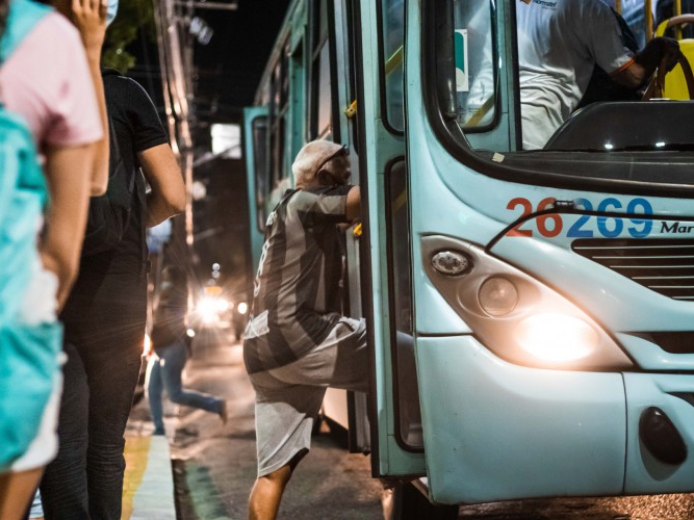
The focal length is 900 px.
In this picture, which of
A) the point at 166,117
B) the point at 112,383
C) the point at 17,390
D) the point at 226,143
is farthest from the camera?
the point at 166,117

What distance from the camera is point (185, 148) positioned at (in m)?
28.0

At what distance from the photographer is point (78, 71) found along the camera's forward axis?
1.57m

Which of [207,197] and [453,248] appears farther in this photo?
[207,197]

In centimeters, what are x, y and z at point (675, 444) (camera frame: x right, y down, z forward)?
(105, 59, 290)

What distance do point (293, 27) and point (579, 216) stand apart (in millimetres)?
4426

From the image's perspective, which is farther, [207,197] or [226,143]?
[207,197]

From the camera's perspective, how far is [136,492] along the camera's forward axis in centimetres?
503

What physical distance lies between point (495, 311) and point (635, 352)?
47 centimetres

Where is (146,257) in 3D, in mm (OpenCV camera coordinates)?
(-633, -8, 2836)

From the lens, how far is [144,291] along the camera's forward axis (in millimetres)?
2762

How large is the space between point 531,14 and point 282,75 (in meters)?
4.21

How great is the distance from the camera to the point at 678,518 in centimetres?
447

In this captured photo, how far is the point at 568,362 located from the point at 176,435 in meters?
5.99

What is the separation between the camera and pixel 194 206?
60277 mm

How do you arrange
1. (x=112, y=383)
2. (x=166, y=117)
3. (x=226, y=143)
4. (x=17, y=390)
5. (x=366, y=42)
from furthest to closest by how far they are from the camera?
(x=166, y=117) → (x=226, y=143) → (x=366, y=42) → (x=112, y=383) → (x=17, y=390)

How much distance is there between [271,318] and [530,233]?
3.92 feet

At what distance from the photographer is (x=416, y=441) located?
10.9 ft

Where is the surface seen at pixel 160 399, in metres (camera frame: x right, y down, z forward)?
(-1.61, 1.21, 7.78)

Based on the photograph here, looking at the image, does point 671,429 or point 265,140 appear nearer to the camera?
point 671,429

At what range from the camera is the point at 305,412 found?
3.76 m

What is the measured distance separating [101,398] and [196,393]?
5.37 m

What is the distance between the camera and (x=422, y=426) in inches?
121
